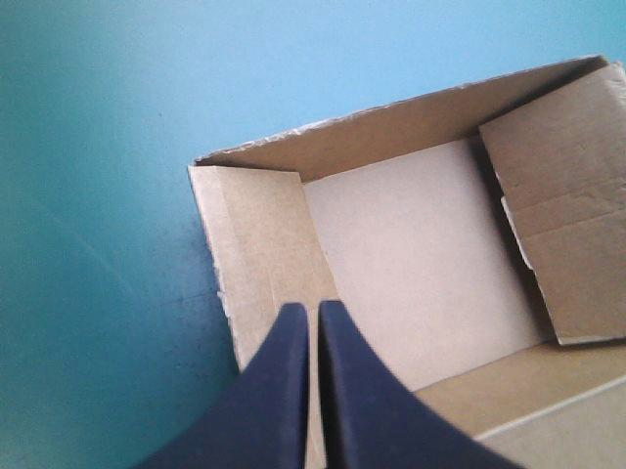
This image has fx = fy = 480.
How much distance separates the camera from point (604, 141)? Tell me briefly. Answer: 30.1 cm, roughly.
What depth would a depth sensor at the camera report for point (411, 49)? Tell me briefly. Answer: 42.8 cm, roughly.
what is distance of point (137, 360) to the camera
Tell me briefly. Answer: Roughly 33.9 cm.
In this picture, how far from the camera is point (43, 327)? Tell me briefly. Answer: Close to 33.4 cm.
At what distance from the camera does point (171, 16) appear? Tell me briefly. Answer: Around 39.8 cm.
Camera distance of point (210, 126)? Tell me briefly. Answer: I'd say 38.4 cm.
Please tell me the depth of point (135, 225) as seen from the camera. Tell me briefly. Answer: Around 35.9 cm.
